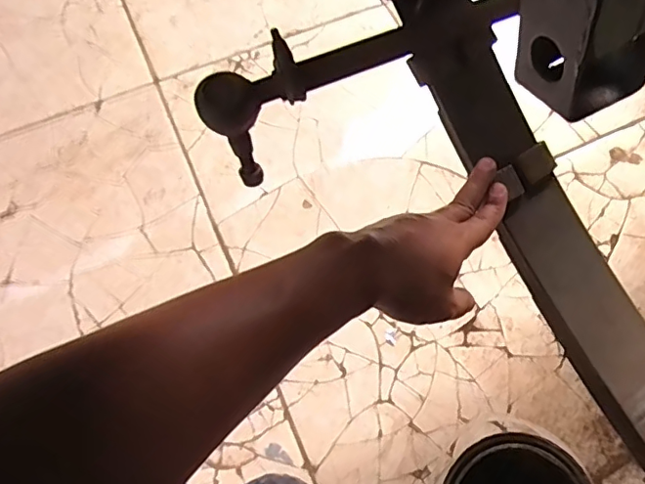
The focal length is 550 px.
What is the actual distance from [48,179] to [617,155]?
0.850 m

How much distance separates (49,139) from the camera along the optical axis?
903 millimetres

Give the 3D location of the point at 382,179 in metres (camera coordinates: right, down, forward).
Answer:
(0.093, -0.093, 0.815)

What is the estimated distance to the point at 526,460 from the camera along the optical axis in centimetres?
59.5

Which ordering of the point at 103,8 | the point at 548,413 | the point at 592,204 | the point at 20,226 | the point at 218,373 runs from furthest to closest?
the point at 103,8 > the point at 20,226 > the point at 592,204 > the point at 548,413 > the point at 218,373

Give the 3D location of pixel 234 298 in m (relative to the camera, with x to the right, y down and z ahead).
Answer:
(-0.042, 0.028, 0.283)

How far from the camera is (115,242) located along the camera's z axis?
805 mm

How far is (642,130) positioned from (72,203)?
0.866 meters

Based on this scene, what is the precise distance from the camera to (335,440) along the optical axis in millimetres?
671

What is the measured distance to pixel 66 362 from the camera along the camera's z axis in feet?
0.762

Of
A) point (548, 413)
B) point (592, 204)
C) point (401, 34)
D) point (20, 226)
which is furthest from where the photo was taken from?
point (20, 226)

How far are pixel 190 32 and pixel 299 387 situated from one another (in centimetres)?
61.8

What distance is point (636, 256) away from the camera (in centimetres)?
70.9

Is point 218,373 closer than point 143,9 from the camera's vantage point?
Yes

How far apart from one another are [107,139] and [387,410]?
58.5 centimetres

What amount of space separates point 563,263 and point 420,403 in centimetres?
31.8

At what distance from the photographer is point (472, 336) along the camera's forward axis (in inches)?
27.63

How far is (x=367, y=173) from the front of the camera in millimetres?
810

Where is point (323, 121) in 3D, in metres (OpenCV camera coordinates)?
(0.007, -0.189, 0.883)

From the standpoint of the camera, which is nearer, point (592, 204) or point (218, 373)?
point (218, 373)

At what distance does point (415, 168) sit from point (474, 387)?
334mm

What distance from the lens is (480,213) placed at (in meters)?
0.407

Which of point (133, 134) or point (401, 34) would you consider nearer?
point (401, 34)
